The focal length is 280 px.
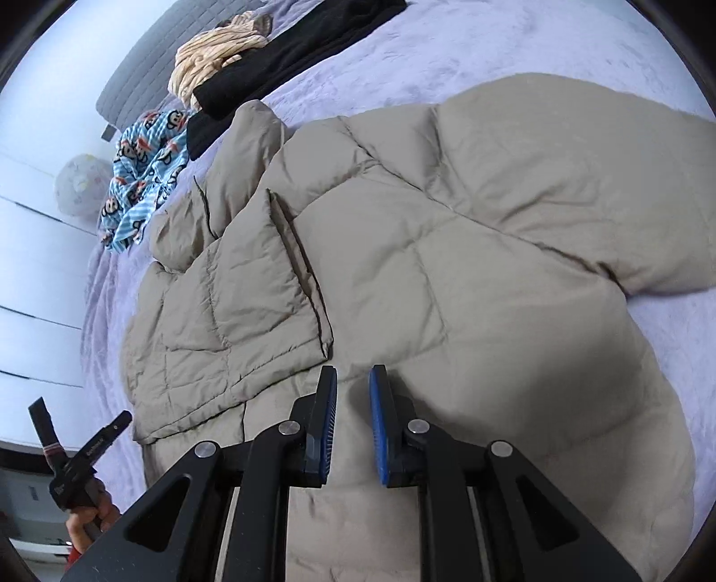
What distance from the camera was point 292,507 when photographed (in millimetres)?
137

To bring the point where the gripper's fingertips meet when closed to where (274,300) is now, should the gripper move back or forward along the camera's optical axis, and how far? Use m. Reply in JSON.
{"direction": "forward", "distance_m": 0.050}

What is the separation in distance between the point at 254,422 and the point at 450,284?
157 mm

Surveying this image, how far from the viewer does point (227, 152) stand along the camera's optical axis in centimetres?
20.4

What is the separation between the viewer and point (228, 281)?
0.199 metres

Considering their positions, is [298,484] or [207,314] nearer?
[298,484]

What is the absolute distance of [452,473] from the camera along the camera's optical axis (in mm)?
57

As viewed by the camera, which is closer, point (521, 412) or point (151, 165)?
point (521, 412)

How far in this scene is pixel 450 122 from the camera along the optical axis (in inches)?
5.22

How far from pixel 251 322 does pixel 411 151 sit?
0.161 m

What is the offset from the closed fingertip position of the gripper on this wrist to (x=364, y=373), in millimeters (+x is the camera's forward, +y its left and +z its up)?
(10, -5, 1)

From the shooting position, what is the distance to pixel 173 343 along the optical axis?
0.757 feet

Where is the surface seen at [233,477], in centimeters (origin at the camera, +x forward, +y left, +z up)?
(6.3, 3.4, -5.0)

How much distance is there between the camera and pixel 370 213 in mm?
158

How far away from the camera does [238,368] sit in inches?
7.73

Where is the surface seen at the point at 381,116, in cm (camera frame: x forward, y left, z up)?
(17.7, -2.2, 14.7)

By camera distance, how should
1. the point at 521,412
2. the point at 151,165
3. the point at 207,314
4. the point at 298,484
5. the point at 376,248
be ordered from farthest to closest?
the point at 151,165, the point at 207,314, the point at 376,248, the point at 521,412, the point at 298,484

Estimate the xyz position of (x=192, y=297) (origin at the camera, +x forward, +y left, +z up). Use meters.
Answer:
(0.224, 0.148, 0.006)

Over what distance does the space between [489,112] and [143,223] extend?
0.628 m

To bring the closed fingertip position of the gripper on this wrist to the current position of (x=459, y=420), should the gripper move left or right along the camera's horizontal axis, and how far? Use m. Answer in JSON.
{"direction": "right", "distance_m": 0.044}

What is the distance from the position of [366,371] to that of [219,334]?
0.448 feet

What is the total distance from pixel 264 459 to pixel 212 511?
0.022 metres

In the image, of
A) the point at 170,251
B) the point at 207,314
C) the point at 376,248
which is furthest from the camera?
the point at 170,251

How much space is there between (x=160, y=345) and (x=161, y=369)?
0.026 metres

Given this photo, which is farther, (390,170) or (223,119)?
(223,119)

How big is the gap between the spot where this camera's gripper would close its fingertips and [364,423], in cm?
2.4

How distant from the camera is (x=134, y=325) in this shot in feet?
0.909
